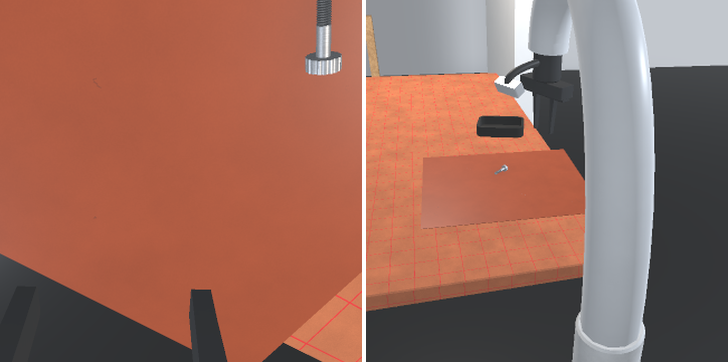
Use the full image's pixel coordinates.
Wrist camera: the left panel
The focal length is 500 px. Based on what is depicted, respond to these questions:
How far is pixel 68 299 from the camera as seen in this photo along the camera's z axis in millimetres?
1383

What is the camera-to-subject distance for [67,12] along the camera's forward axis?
7.79 inches

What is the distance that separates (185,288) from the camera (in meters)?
0.271

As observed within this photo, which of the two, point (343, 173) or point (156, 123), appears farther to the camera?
point (343, 173)

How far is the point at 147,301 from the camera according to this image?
0.896 feet

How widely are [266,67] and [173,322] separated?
5.91 inches

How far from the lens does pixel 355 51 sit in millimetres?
217

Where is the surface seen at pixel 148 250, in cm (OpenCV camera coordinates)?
(-1.7, 3.6, 25.7)

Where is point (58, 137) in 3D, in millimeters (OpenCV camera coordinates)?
(-56, -20, 223)

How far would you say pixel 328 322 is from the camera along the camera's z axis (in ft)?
0.960

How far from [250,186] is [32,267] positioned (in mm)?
120

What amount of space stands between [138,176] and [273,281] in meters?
0.098

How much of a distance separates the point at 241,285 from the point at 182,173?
0.077 metres

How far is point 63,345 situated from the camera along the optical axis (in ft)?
4.804

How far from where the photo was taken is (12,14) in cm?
19.6
